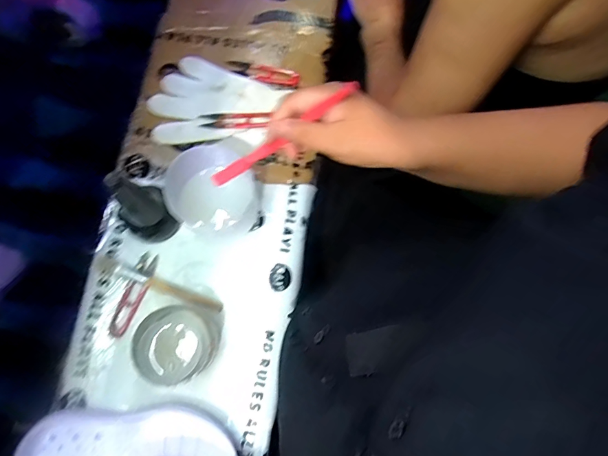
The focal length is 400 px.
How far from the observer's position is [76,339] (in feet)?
1.50

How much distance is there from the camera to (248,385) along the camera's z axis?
463 millimetres

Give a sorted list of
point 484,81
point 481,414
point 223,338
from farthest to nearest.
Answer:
1. point 223,338
2. point 484,81
3. point 481,414

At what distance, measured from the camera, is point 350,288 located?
393 millimetres

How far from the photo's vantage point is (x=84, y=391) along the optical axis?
17.49 inches

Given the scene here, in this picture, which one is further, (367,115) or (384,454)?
(367,115)

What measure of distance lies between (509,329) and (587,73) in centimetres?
38.1

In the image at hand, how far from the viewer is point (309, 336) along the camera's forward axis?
0.37 metres

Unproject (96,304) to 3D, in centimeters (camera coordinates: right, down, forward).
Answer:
(-24.4, 9.0, 46.7)

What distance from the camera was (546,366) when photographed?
0.646ft

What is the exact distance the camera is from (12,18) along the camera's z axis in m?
0.57

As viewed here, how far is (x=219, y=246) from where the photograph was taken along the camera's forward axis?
501 mm

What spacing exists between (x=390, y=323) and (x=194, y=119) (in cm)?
38.3

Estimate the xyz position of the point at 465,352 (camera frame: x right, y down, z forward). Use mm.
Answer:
(92, 71, 225)

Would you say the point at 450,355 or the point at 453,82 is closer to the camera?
the point at 450,355

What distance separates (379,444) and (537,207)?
187mm

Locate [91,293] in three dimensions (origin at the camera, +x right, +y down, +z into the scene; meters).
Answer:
(-0.252, 0.078, 0.470)

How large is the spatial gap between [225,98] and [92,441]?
17.08 inches

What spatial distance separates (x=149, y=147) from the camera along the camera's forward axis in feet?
1.72

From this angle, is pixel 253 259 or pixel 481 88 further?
pixel 253 259

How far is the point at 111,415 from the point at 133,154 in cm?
31.1

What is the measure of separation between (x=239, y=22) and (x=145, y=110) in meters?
0.19

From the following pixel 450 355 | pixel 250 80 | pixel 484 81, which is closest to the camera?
pixel 450 355
